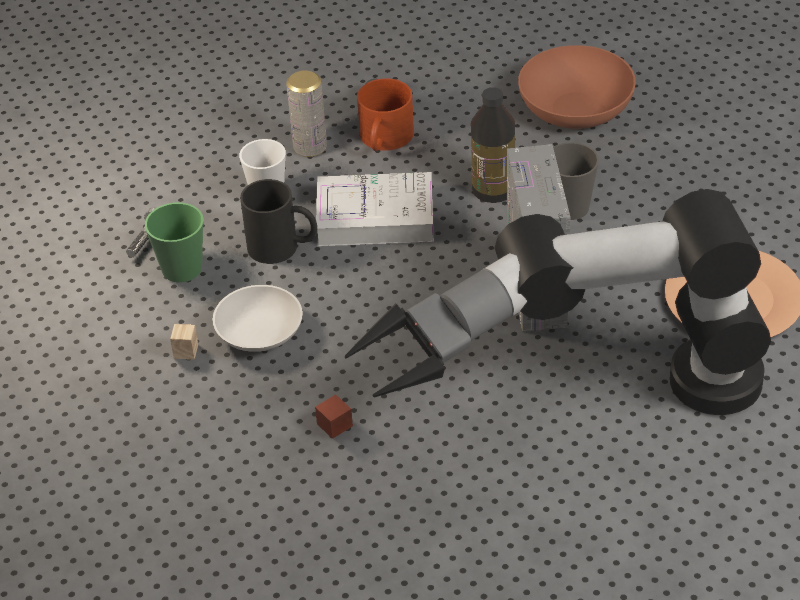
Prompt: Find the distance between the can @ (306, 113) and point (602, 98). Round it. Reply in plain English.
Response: The direct distance between the can @ (306, 113) and point (602, 98) works out to 0.5 meters.

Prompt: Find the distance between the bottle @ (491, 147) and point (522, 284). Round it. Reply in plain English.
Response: The direct distance between the bottle @ (491, 147) and point (522, 284) works out to 0.4 meters.

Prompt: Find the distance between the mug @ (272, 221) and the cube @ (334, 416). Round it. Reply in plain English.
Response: The direct distance between the mug @ (272, 221) and the cube @ (334, 416) works out to 0.4 meters.

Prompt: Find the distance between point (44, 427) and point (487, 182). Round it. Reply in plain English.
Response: The direct distance between point (44, 427) and point (487, 182) works out to 0.8 meters.

